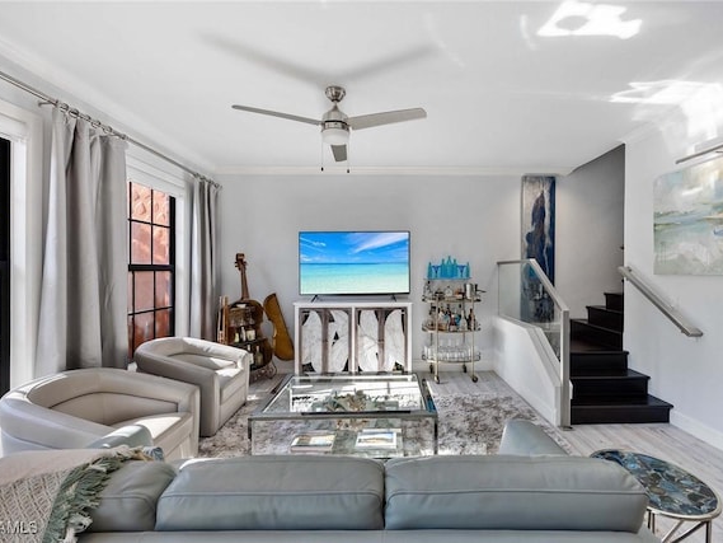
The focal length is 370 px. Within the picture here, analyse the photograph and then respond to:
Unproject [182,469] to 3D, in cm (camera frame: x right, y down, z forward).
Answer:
(-45, 50, 92)

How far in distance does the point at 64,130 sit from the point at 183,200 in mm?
1692

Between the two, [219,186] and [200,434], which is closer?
[200,434]

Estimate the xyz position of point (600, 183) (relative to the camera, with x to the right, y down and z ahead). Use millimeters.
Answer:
(2977, -1093, 4640)

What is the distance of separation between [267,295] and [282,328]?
1.49 feet

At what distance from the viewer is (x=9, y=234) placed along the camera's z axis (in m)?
2.12

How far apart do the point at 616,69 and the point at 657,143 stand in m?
1.29

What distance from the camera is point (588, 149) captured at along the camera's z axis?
3.79 m

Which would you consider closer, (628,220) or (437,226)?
(628,220)

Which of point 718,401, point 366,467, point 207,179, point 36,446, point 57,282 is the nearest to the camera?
point 366,467

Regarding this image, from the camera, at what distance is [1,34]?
6.28 ft

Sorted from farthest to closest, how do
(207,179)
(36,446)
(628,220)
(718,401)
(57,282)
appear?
(207,179), (628,220), (718,401), (57,282), (36,446)

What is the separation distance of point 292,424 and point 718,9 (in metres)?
3.62

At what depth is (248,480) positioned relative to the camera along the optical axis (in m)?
0.87

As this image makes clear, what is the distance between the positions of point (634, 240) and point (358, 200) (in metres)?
2.85

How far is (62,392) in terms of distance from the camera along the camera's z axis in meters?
2.00

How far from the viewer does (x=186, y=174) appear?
3916 mm

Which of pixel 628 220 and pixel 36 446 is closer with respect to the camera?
pixel 36 446

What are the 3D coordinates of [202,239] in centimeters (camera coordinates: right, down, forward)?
(-174, -35, 401)

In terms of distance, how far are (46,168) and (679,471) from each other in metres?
3.57

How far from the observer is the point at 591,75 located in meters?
2.34

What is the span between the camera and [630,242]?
3462mm

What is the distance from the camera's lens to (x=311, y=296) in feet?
14.8
